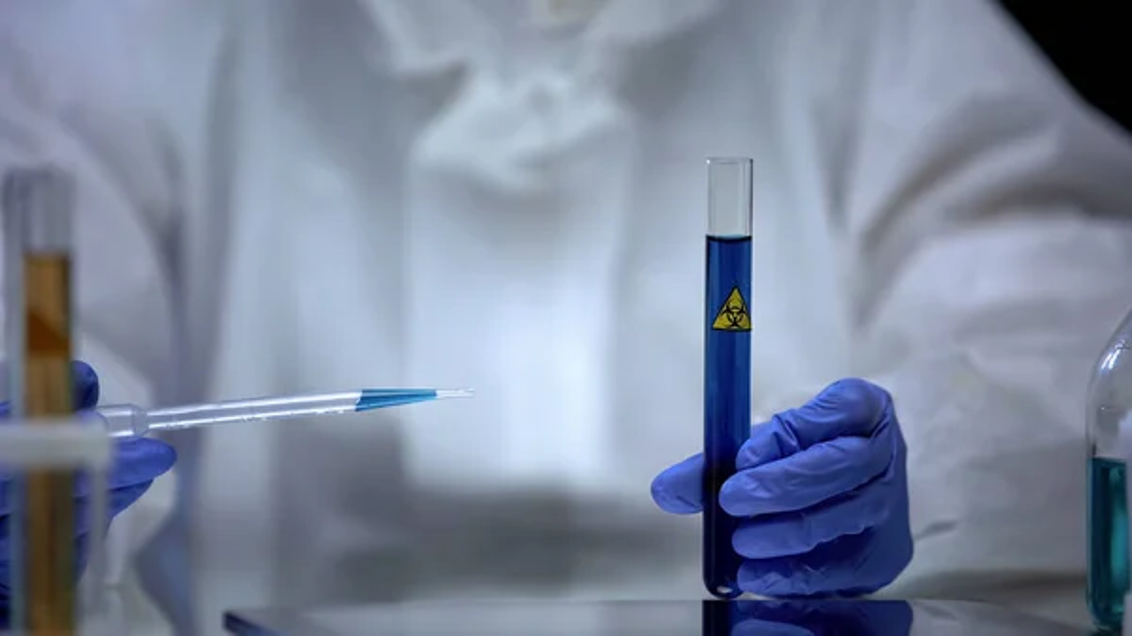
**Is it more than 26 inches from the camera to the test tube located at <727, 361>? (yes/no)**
Yes.

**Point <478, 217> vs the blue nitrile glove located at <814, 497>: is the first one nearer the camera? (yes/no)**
No.

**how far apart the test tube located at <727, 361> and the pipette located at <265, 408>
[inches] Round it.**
Roughly 6 inches in a straight line.

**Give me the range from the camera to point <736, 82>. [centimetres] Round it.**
106 centimetres, roughly.

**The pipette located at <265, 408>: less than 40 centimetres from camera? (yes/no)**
No.

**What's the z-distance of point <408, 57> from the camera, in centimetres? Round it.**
104 centimetres, roughly.

